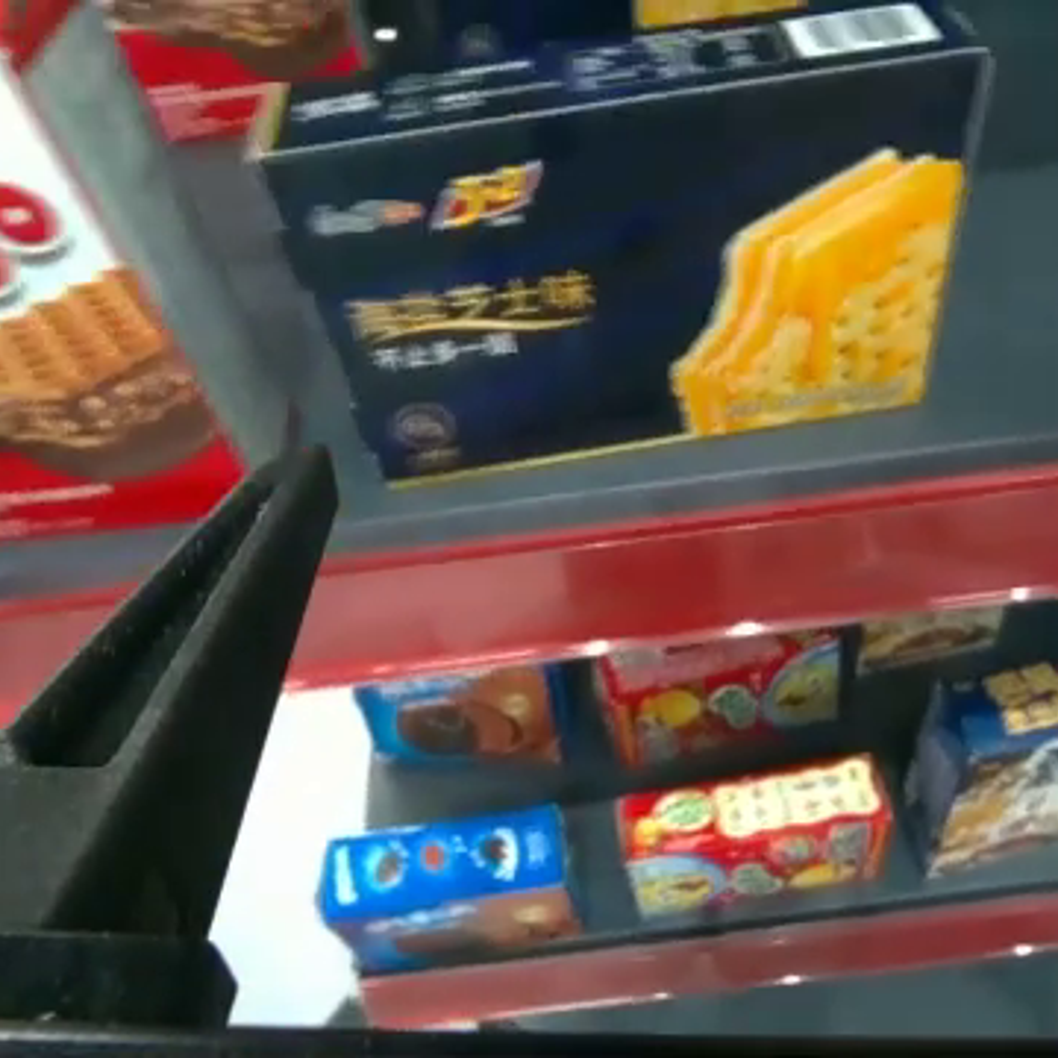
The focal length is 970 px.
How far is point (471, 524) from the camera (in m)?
0.262
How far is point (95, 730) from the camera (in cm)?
8.5
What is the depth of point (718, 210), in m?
0.220
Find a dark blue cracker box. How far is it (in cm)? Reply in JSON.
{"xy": [621, 230], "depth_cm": 22.1}
